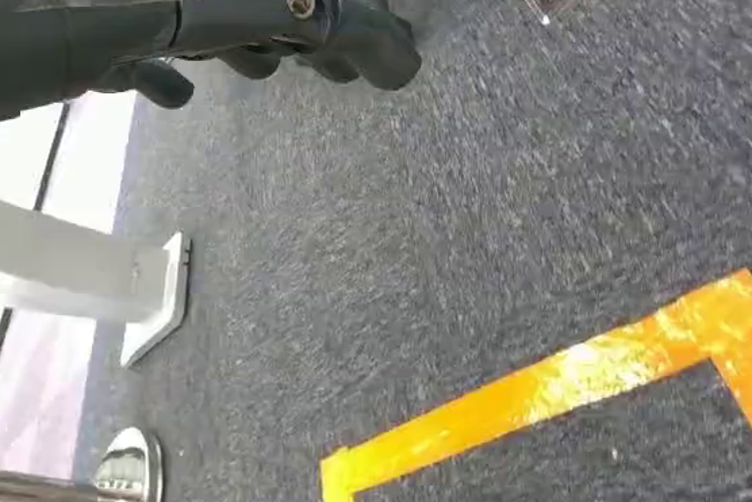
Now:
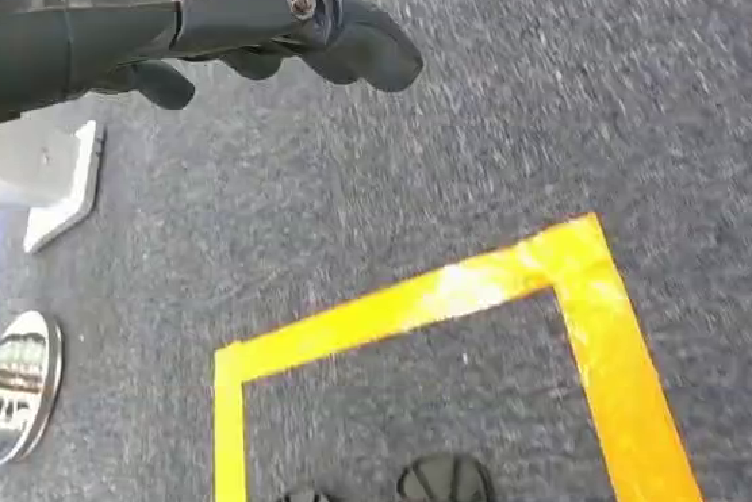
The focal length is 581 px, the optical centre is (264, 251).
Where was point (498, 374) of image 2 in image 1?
[662, 471]
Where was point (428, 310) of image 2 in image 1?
[557, 398]
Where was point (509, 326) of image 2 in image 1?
[663, 411]
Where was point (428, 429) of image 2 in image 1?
out of view
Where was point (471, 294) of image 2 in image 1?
[607, 376]
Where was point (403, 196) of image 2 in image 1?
[508, 273]
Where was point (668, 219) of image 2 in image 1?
out of view
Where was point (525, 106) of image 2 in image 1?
[633, 160]
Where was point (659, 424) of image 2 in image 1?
out of view
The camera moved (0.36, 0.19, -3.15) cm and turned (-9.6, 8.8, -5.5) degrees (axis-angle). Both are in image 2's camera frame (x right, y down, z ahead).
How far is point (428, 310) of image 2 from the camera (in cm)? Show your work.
In image 1: (557, 398)
Lens distortion: small
With the camera's turn undone = (557, 398) rotated by (9.6, -8.8, 5.5) degrees = (436, 313)
Shift in x = 436 − 428 = 8 px, too small to triangulate
Depth by eye ≈ 68.9 cm
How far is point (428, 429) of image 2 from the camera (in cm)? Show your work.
In image 1: out of view, so can't triangulate
Depth by eye ≈ 64.5 cm
